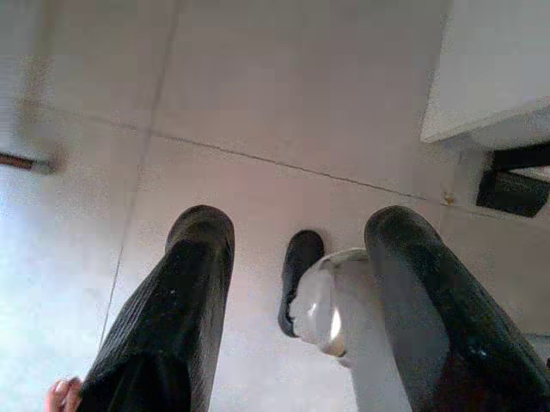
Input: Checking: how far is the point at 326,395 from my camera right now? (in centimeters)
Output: 66.3
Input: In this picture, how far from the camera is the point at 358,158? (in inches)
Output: 25.6
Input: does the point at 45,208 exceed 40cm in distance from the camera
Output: yes
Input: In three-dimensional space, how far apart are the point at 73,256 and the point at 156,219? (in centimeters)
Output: 17.0
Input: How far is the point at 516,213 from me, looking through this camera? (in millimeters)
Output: 659
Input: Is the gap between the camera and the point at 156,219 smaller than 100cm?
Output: yes
